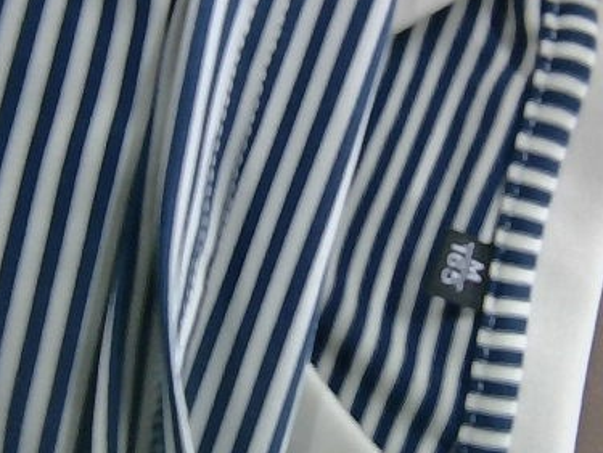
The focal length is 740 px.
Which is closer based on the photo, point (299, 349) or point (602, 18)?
point (299, 349)

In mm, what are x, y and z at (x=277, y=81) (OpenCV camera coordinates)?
(-4, -27, 139)

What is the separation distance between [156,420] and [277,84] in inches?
2.55

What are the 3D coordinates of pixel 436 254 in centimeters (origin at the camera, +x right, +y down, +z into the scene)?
(2.7, 0.6, 15.0)

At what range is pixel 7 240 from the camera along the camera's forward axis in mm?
128

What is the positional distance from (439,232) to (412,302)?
0.015 m

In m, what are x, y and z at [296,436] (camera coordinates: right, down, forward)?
(-0.001, 0.041, 0.142)

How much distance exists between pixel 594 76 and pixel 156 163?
0.300ft

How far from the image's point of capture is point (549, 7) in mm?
157

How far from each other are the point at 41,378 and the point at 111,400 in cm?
1.3

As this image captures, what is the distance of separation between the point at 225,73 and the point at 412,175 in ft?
0.144

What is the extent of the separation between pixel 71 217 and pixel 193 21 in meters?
0.040

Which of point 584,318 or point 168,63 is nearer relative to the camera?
point 168,63

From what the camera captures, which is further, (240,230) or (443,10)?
(443,10)

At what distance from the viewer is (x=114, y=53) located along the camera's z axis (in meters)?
0.134

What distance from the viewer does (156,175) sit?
0.434ft

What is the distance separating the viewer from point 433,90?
0.509 ft

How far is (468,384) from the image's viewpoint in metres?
0.149

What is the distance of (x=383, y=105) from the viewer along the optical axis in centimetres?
15.4

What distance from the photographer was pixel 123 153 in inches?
5.23

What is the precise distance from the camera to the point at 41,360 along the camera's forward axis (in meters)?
0.129
